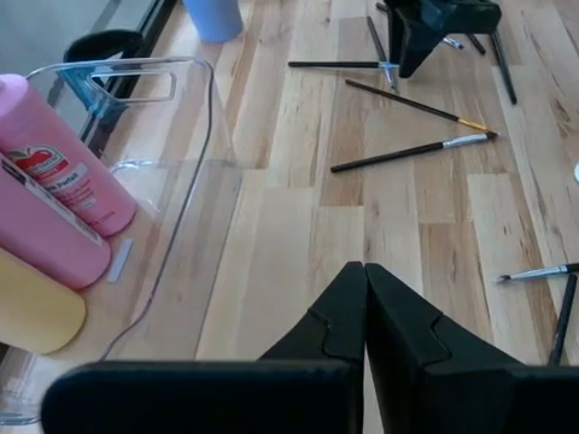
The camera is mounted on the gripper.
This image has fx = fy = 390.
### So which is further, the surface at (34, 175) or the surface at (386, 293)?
The surface at (34, 175).

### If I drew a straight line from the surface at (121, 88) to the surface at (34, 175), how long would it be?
21.9 centimetres.

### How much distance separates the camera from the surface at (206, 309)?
30.4 centimetres.

